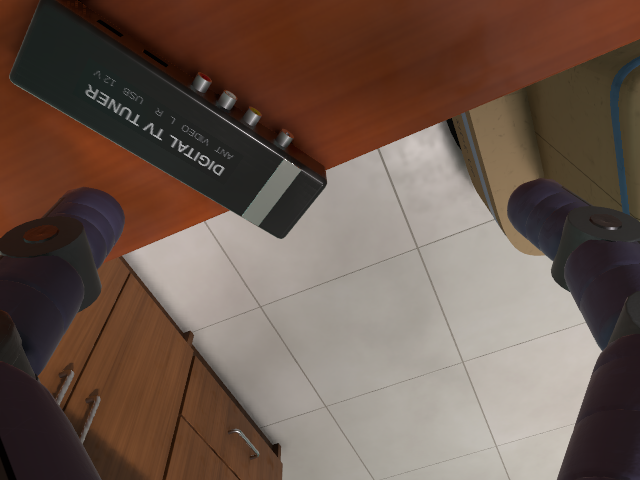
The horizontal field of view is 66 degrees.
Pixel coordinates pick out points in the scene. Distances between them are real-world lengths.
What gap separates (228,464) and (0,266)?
1.15 meters

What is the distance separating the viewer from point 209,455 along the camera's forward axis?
3.486 ft

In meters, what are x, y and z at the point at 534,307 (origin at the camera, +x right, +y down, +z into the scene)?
(0.529, 0.167, 1.224)

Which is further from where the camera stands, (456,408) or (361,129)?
(456,408)

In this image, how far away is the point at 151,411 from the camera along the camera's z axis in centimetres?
93.1

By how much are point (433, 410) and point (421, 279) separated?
474 mm

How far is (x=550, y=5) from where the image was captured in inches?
10.50

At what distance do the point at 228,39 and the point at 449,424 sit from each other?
141.3 centimetres

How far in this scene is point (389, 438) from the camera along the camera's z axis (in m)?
1.47

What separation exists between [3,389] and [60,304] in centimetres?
2.9

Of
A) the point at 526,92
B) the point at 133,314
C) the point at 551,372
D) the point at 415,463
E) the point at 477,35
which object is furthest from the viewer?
the point at 415,463

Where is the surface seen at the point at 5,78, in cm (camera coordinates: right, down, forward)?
(-17.5, -9.0, 27.6)

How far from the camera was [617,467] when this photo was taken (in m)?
0.06

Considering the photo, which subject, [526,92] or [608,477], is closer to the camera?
[608,477]

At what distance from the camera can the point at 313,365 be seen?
1300 mm

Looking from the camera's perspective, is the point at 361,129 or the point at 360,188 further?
the point at 360,188

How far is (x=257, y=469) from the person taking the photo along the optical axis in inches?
48.92

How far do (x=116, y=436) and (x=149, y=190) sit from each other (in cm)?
66.0

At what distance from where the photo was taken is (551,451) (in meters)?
1.54

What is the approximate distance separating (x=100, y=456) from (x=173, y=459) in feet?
0.65

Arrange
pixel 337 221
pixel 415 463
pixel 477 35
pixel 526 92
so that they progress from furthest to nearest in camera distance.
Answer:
pixel 415 463 → pixel 337 221 → pixel 526 92 → pixel 477 35

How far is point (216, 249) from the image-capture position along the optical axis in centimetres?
109.7

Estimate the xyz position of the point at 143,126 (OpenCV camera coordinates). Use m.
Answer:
(-0.095, -0.061, 0.266)
